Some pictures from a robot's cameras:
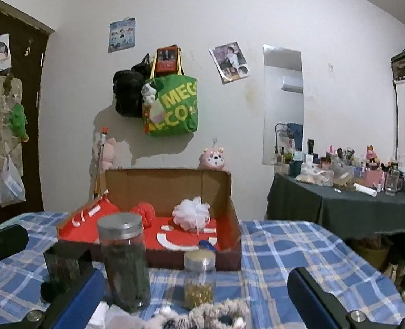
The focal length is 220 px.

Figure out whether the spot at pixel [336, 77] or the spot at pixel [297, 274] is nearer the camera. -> the spot at pixel [297, 274]
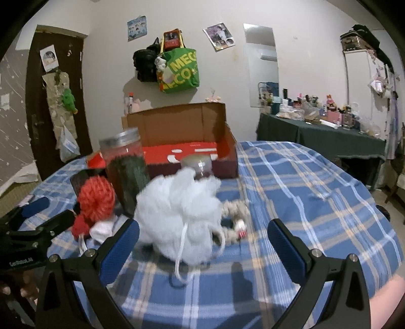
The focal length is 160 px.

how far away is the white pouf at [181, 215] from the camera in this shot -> approximately 0.13 metres
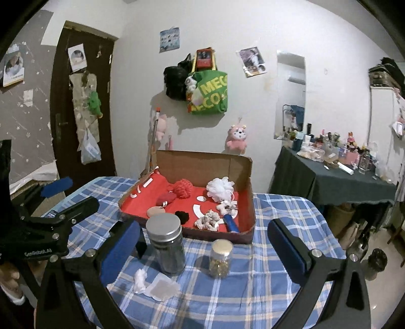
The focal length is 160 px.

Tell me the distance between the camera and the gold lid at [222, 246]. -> approximately 0.25 metres
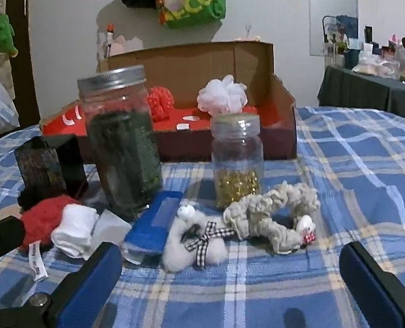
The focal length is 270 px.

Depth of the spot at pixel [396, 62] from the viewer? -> approximately 0.90 metres
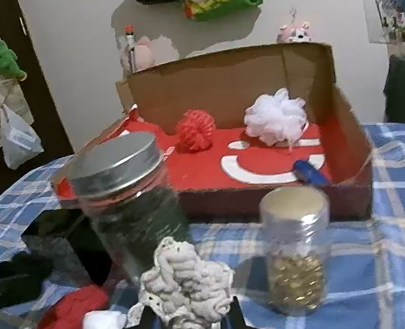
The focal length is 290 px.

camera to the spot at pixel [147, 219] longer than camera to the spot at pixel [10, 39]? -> nope
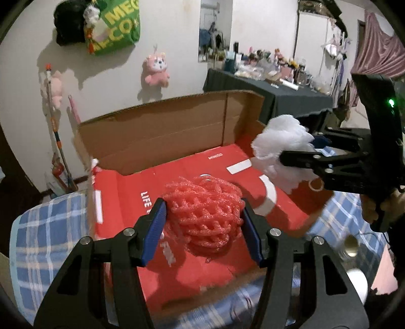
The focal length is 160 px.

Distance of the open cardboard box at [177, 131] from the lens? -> approximately 0.29 metres
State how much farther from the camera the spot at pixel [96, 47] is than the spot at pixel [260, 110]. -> approximately 0.22 metres
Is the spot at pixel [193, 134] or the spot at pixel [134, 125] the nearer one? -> the spot at pixel [134, 125]
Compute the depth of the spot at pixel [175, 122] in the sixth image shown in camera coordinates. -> approximately 0.28 metres
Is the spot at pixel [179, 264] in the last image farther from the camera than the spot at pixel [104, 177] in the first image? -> nope
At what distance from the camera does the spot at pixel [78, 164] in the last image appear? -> approximately 1.02 metres
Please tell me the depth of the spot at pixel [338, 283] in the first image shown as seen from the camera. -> approximately 0.29 metres
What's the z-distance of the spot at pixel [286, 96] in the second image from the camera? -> approximately 1.18 metres
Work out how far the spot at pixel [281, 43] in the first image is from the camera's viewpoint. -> approximately 1.41 metres
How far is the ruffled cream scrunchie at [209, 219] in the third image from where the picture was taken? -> approximately 0.38 metres
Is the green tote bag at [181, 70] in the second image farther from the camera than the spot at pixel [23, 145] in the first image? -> nope
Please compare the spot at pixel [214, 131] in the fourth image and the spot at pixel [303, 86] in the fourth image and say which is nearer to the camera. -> the spot at pixel [214, 131] in the fourth image
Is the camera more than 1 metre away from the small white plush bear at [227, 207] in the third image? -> nope
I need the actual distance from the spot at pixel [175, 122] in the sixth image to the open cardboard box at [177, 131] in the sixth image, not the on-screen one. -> approximately 0.02 metres
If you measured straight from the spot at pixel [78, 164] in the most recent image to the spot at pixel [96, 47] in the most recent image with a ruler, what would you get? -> approximately 0.94 metres
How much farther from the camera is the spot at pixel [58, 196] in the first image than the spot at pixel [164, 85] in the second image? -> 0.45 metres
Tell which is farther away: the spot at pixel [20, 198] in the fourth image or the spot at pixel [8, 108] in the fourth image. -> the spot at pixel [8, 108] in the fourth image
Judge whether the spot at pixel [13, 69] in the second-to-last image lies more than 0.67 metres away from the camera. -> yep
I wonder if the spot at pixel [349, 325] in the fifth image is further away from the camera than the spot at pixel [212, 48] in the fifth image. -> nope
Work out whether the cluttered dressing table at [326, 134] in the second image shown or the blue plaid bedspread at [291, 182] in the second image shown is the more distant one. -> the cluttered dressing table
